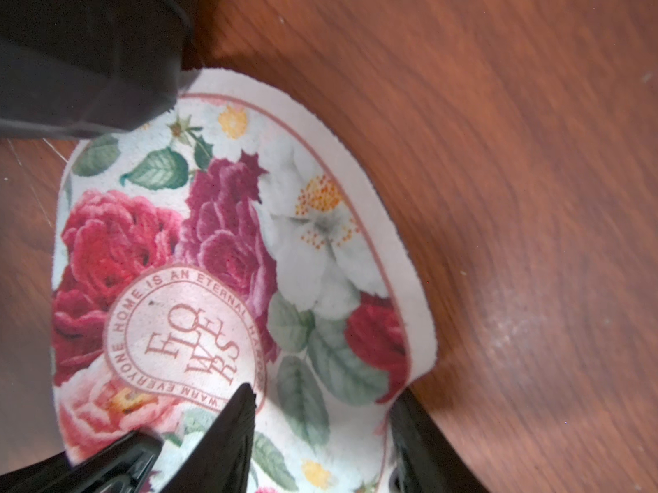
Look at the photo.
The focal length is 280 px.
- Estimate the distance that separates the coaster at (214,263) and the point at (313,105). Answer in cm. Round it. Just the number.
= 6
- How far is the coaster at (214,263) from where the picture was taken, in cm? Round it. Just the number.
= 10
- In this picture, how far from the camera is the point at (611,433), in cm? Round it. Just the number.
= 8
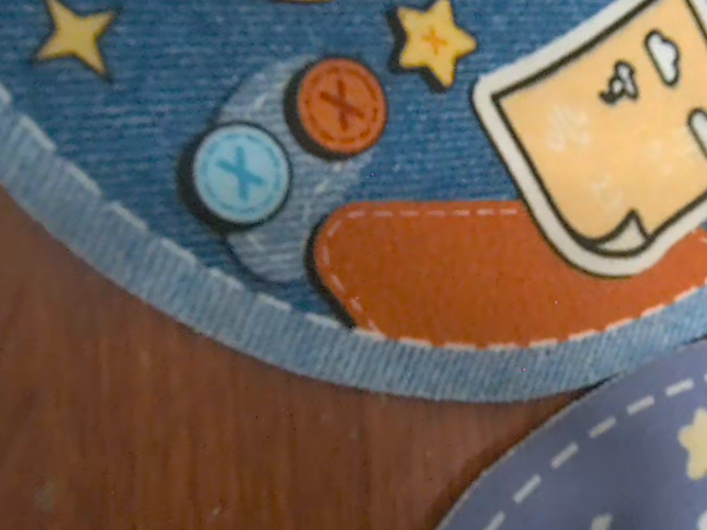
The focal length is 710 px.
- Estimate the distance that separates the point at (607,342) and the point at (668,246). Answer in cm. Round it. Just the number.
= 2
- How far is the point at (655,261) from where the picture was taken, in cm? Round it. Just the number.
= 11
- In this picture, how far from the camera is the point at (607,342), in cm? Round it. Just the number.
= 11
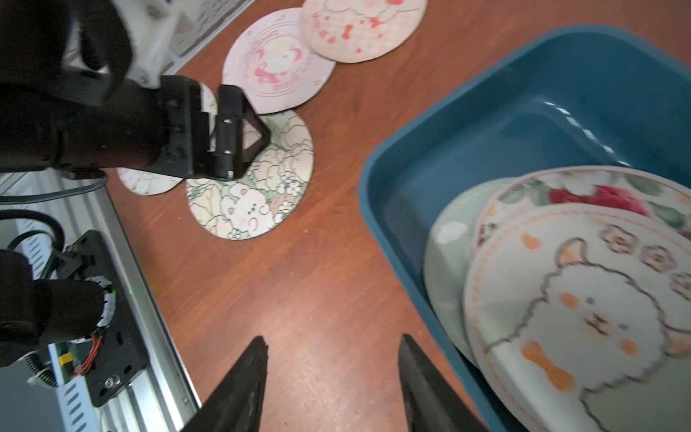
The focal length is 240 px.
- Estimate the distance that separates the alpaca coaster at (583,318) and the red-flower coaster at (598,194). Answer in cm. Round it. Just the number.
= 9
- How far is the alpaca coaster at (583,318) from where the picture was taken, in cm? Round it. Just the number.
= 17
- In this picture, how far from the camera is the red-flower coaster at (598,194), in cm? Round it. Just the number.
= 20
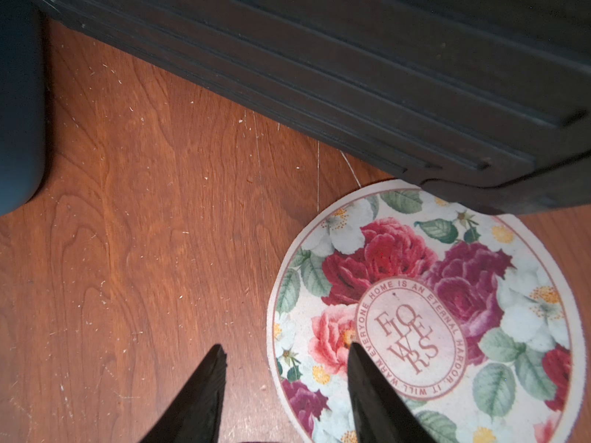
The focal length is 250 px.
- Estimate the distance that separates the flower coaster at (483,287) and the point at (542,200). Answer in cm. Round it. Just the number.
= 7
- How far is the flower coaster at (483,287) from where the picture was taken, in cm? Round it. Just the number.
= 15
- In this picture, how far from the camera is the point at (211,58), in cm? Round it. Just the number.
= 12
